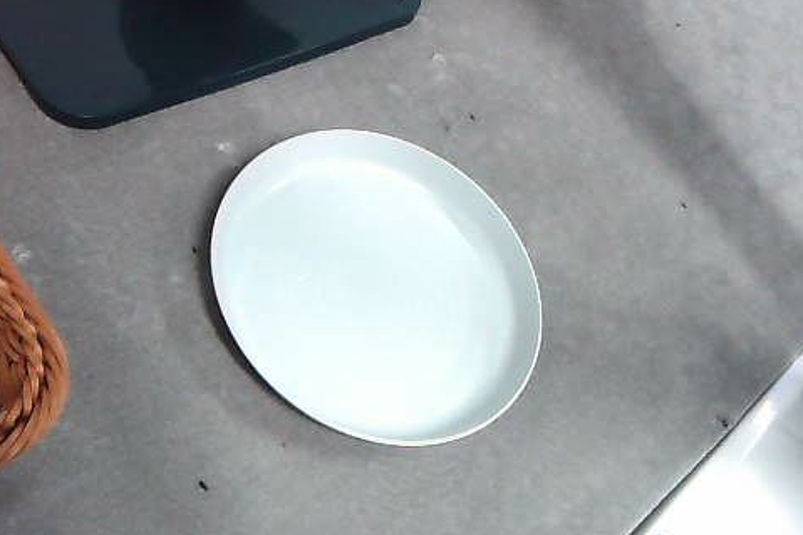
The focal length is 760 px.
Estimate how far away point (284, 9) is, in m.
0.467
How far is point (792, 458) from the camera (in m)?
0.486
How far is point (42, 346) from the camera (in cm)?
27.9
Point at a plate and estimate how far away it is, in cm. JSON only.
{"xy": [369, 280], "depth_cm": 41.7}
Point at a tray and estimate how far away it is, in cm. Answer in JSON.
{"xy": [153, 47], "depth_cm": 42.1}
